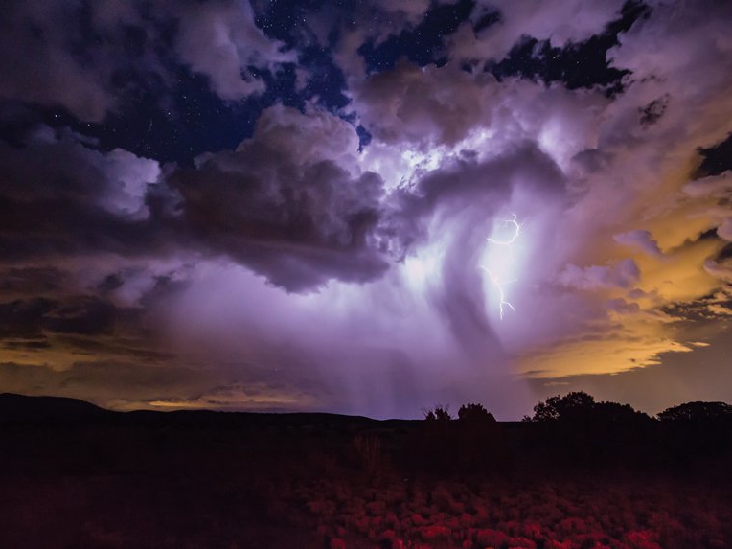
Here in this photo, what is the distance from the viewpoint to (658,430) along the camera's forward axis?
2318 centimetres

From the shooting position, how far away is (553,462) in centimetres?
2317

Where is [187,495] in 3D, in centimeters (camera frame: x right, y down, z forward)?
(-510, 632, 1464)

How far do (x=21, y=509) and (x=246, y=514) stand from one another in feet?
17.0

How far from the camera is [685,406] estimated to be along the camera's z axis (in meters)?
30.6

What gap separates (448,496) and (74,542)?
32.1ft

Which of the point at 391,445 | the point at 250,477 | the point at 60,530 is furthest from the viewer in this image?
the point at 391,445

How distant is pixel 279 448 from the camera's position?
994 inches

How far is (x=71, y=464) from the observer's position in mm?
17941

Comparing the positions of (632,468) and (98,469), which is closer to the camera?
(98,469)

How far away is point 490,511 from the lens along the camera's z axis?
558 inches

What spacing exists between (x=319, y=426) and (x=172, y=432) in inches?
731

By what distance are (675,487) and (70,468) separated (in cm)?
2121

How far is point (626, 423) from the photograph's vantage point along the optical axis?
23.4 m

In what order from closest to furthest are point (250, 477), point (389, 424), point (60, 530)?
point (60, 530), point (250, 477), point (389, 424)

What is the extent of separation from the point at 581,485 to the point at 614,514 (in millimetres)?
4694

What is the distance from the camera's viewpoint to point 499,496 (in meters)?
16.0

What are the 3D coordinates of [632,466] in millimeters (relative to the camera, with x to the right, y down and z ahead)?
(11362, 8178, 22096)

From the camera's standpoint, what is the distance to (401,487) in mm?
16838

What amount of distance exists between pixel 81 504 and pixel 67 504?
338mm

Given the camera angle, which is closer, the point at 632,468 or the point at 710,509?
the point at 710,509

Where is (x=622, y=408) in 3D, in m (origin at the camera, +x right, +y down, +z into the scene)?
(12.18, 6.39, 24.65)

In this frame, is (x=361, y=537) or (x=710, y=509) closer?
(x=361, y=537)
